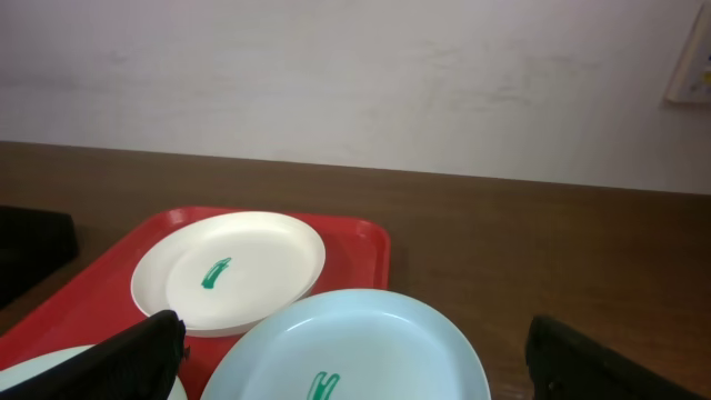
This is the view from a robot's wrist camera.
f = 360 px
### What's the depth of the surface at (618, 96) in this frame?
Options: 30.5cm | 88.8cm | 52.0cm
52.0cm

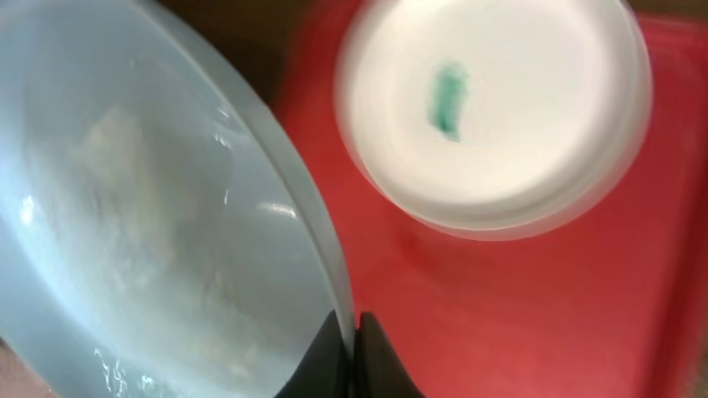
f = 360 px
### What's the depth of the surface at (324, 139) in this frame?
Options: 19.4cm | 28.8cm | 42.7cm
28.8cm

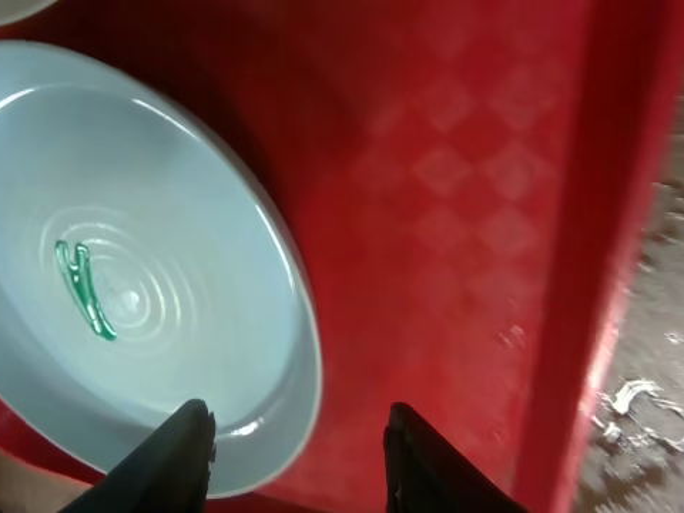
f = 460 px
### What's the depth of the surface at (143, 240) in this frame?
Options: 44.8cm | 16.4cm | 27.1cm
16.4cm

